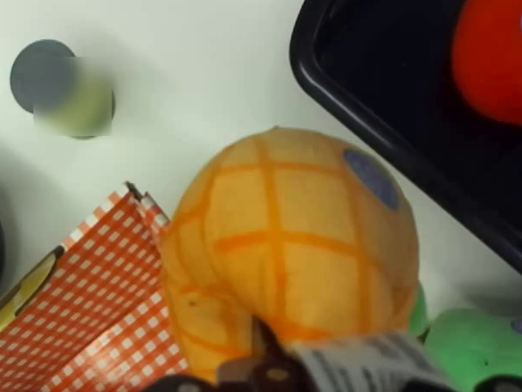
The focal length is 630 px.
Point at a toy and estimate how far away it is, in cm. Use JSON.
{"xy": [290, 241], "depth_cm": 13.6}
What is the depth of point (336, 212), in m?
0.14
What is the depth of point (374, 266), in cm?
13.8
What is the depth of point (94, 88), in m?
0.38
